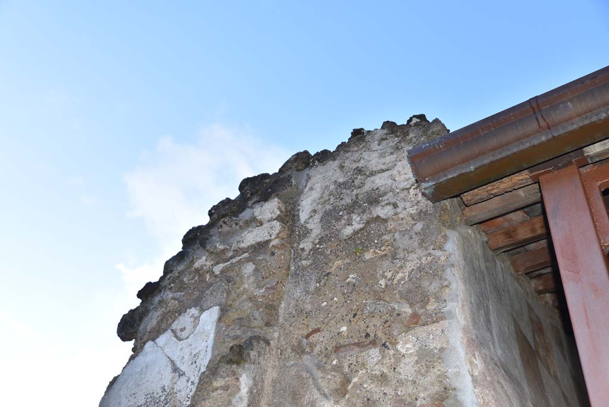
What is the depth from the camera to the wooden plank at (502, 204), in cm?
228.5
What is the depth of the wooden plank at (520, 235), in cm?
251.6
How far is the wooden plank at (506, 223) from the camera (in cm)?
247.1
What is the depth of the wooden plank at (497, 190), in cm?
215.8
